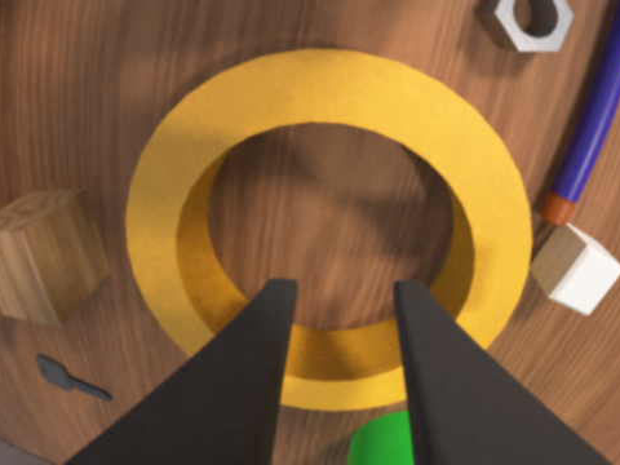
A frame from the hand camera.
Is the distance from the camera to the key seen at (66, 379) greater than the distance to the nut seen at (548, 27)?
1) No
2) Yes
2
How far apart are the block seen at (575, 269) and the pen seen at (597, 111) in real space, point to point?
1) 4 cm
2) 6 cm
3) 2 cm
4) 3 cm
1
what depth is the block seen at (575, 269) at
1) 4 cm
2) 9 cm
2
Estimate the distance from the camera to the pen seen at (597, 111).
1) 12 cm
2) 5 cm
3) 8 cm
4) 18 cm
3
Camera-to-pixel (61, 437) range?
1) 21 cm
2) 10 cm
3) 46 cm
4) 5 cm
1
